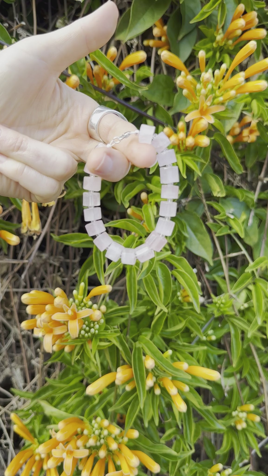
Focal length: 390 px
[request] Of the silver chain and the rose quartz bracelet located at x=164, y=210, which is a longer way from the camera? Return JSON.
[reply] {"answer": "rose quartz bracelet"}
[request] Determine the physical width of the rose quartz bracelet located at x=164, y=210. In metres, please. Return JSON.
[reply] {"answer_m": 0.069}
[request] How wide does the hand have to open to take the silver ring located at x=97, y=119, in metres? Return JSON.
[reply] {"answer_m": 0.022}
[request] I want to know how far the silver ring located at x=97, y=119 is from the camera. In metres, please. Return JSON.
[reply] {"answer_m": 0.263}
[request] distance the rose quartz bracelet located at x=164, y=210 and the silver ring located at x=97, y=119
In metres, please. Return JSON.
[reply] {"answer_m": 0.077}
